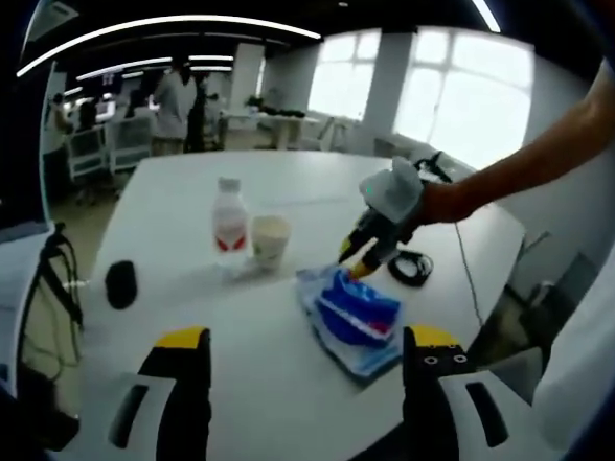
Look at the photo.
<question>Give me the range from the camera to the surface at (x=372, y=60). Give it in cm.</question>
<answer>The surface at (x=372, y=60) sits about 269.8cm away.</answer>
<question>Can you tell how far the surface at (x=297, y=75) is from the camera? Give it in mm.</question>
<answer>It's about 4486mm away.</answer>
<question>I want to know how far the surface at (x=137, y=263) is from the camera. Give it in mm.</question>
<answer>I'd estimate 332mm.</answer>
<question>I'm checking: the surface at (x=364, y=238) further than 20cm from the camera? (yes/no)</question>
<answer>Yes</answer>
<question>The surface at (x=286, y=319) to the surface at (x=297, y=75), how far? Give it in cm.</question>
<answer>approx 572.4cm</answer>
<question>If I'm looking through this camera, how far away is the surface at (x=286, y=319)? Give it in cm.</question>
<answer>The camera is 31.6cm from the surface at (x=286, y=319).</answer>
